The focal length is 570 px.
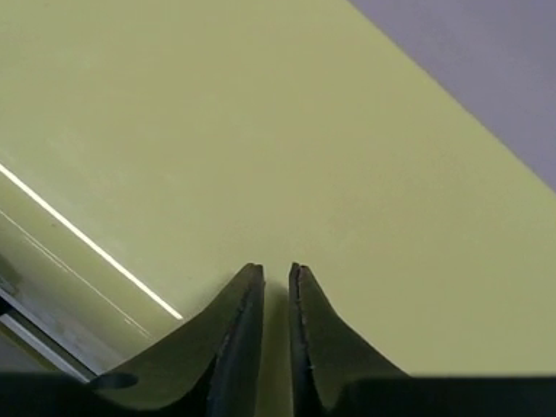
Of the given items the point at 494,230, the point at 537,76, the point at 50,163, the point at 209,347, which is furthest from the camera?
the point at 537,76

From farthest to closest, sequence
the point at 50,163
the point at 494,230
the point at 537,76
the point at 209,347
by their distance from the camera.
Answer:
the point at 537,76 > the point at 494,230 > the point at 50,163 > the point at 209,347

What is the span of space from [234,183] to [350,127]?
0.150 ft

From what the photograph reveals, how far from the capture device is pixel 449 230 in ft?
0.596

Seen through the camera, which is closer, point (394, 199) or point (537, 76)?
point (394, 199)

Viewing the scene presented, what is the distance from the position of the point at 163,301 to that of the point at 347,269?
0.174ft

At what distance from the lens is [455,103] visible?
0.203m

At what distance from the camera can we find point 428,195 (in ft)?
0.603

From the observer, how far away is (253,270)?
0.141 m

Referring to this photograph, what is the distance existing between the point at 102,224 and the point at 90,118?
29mm

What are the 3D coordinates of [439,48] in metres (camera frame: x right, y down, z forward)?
(0.120, -0.118, 0.418)

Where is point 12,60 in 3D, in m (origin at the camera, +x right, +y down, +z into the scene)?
(-0.068, -0.038, 0.149)

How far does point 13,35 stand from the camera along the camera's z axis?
0.497 feet

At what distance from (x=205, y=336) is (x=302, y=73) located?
0.357 ft

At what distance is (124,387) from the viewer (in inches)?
2.90

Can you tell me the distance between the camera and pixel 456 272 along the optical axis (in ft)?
0.581

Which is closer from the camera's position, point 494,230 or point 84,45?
point 84,45

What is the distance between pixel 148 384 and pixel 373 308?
99 millimetres

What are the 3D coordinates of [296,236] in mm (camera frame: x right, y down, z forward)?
(5, 8, 161)

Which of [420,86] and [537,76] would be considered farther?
[537,76]

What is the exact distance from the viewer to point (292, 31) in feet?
0.610

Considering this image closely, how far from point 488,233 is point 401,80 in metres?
0.060

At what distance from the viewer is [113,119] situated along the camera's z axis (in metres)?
0.153
